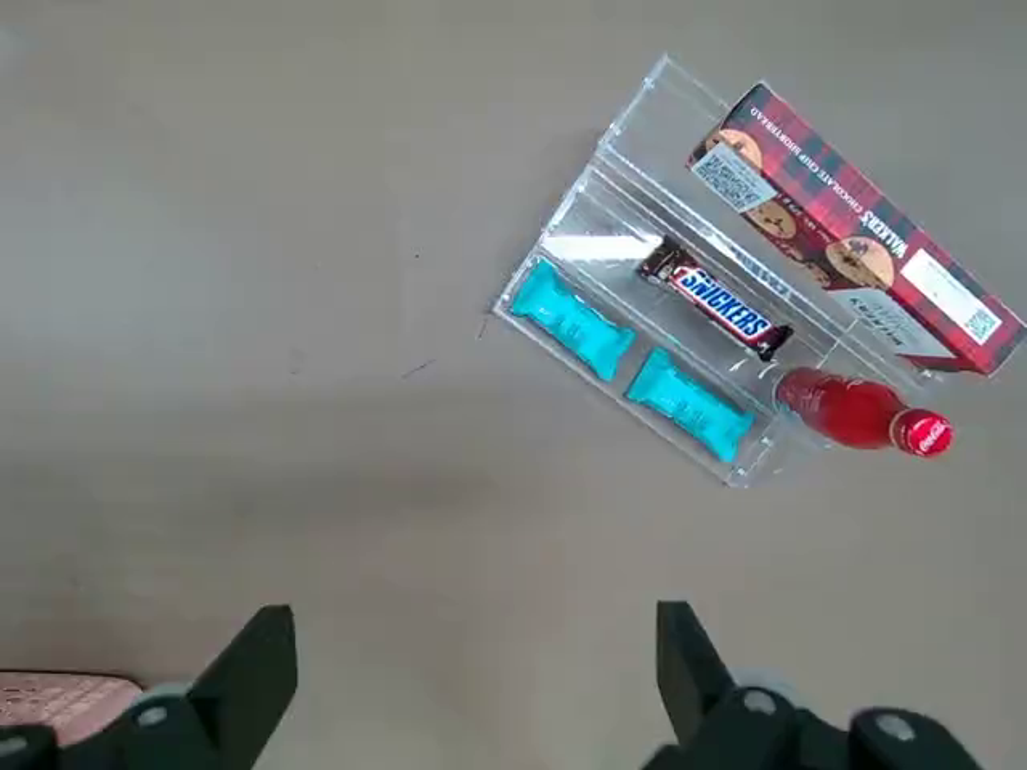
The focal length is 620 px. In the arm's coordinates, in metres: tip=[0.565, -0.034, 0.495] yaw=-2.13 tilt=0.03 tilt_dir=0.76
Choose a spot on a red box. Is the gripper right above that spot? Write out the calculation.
Red box: pixel (856, 223)
Going straight down, the gripper lands at: (521, 389)
Offset right in the picture ≈ 0.215 m
Offset up in the picture ≈ 0.129 m
Picture right, in the arm's axes = (cos(yaw), sin(yaw)) = (cos(-2.13), sin(-2.13)) = (-0.531, -0.848)
Picture up, in the arm's axes = (-sin(yaw), cos(yaw)) = (0.848, -0.531)
Move = offset right · picture right + offset up · picture up = 0.215 · (-0.531, -0.848) + 0.129 · (0.848, -0.531) = (-0.005, -0.251) m
Target = tip + move = (0.565, -0.034) + (-0.005, -0.251) = (0.560, -0.285) m
Distance to move = √((-0.005)² + (-0.251)²) = 0.251 m
Lined up (within 0.02 m)? 0.251 ≥ 0.02, so no
